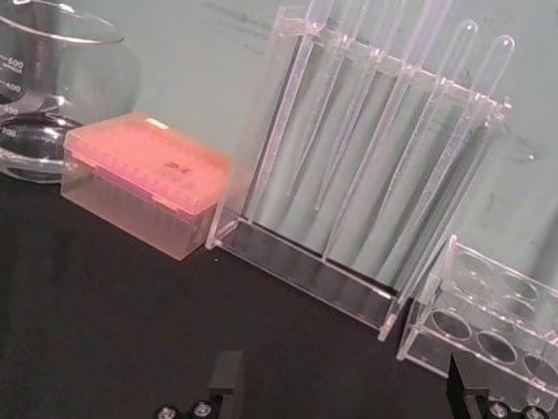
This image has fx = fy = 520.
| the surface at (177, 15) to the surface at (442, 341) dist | 32.7 cm |
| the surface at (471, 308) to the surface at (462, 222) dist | 6.8 cm |
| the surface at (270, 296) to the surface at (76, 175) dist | 16.9 cm |
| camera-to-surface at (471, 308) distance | 36.2 cm |
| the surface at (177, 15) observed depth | 42.1 cm |
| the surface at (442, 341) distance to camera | 36.4 cm |
